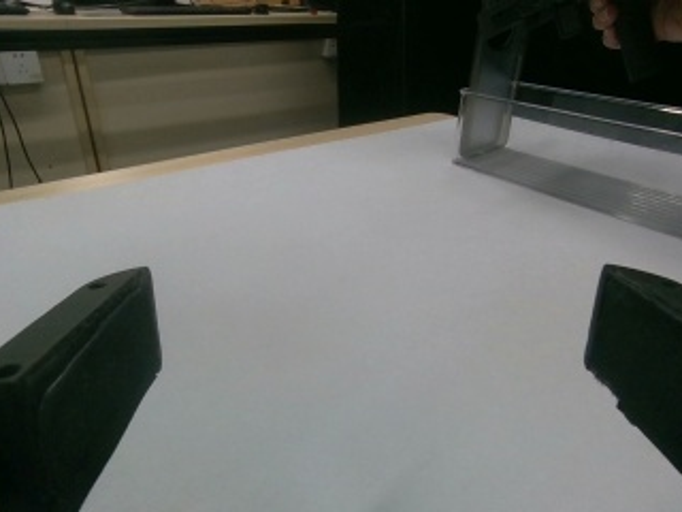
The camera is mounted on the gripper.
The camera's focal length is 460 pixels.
**How far is the spot at (440, 161) located from the spot at (218, 421) in cm?**
37.8

**I'd like the distance from the camera to the spot at (440, 161). I need it in cm.**
49.1

**camera to the spot at (218, 421) distance pls
I need it in cm.**
19.0

**From the camera's point of view, how much farther is the spot at (320, 41) than the spot at (501, 60) in cm?**
130.4

**Checking: how far is the spot at (71, 312) from my camera right now in cm?**
7.2

**Tell me the distance between the camera and the spot at (316, 86). I need it in cm.**
183.1

**Straight-line distance, the spot at (320, 41) to the spot at (316, 86) in cm?**
16.4

